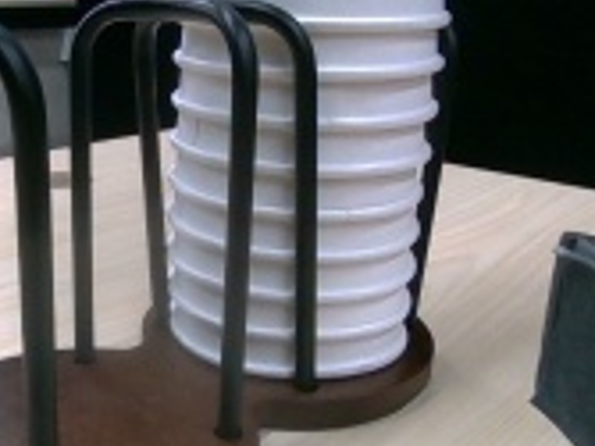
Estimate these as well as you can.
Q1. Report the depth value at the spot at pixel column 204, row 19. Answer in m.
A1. approximately 0.199 metres

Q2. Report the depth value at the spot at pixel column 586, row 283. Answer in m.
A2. approximately 0.096 metres

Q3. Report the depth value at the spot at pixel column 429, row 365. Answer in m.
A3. approximately 0.278 metres

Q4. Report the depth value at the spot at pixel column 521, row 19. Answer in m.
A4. approximately 0.843 metres

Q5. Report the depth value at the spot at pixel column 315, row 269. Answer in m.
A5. approximately 0.238 metres

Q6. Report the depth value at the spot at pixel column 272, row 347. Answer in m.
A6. approximately 0.251 metres

